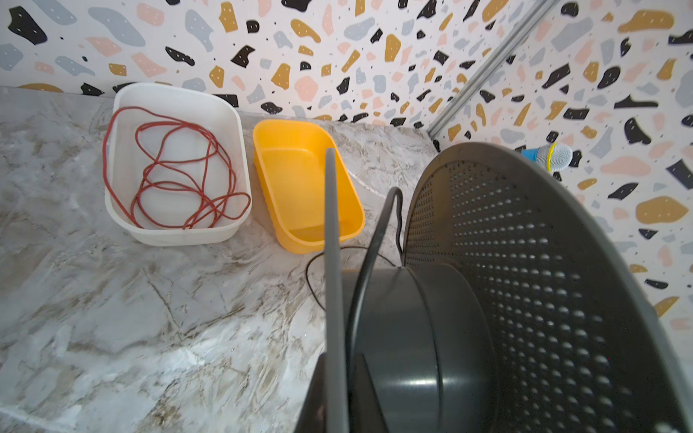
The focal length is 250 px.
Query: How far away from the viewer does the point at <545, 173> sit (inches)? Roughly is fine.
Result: 3 in
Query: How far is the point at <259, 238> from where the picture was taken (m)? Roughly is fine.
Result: 0.42 m
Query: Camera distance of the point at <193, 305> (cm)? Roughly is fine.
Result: 34 cm
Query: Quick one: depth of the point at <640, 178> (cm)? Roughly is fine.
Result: 55 cm
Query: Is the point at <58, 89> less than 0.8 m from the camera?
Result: Yes
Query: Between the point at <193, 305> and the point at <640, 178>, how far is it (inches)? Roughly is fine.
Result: 35 in
